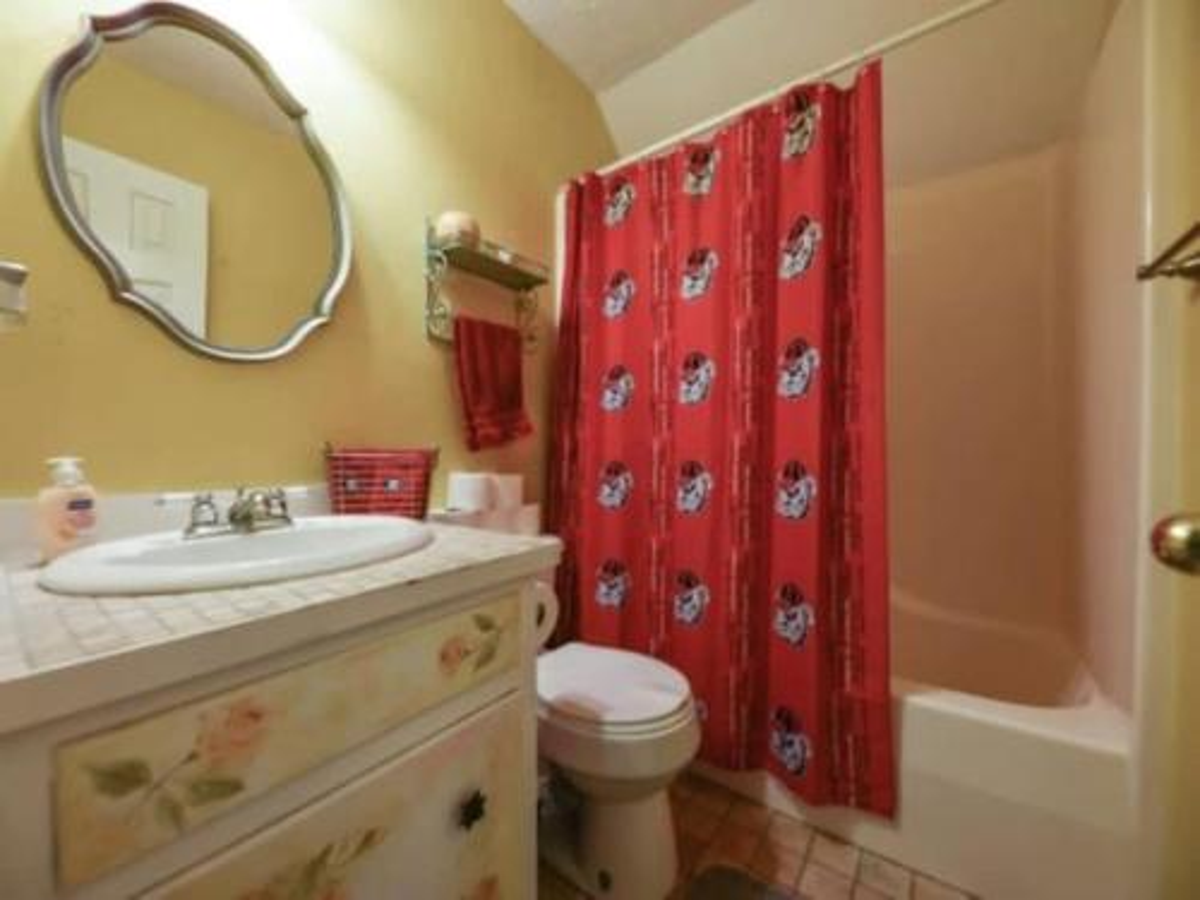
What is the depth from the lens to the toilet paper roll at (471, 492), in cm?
126.2
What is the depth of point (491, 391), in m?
1.41
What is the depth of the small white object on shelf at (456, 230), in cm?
125.9
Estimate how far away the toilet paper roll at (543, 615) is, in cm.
95.1
